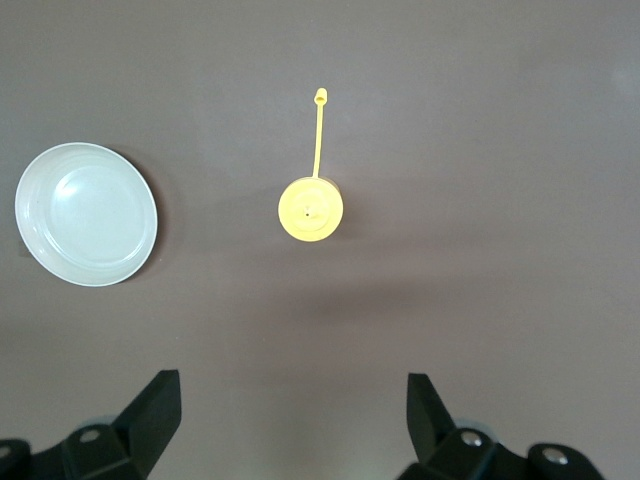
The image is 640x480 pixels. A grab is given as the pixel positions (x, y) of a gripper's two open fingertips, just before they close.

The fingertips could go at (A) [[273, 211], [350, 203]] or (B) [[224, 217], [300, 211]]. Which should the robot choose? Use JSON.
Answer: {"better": "A", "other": "finger_hits_object"}

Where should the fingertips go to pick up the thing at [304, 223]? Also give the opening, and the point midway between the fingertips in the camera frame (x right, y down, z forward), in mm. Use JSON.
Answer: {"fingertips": [[278, 185], [345, 229]], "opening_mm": 82, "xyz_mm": [-11, -35, 396]}

